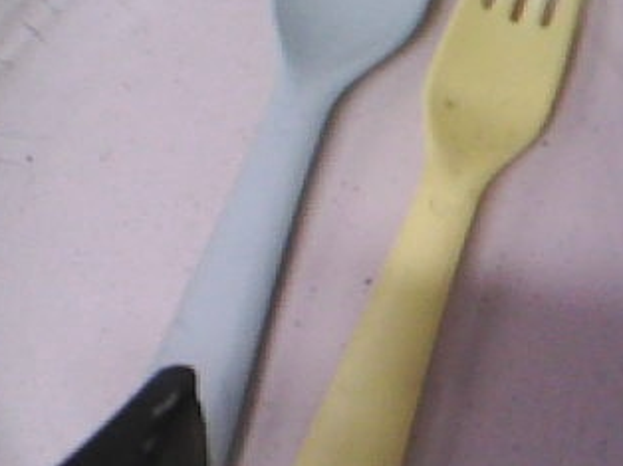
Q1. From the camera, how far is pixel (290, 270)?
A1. 19.3 centimetres

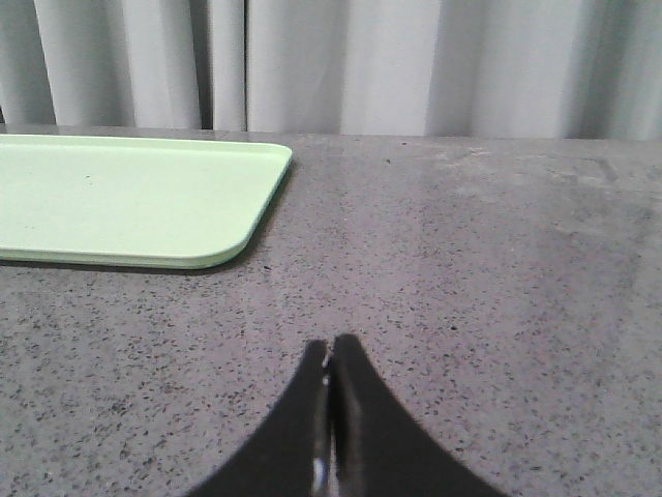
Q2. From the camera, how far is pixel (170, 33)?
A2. 61.7 centimetres

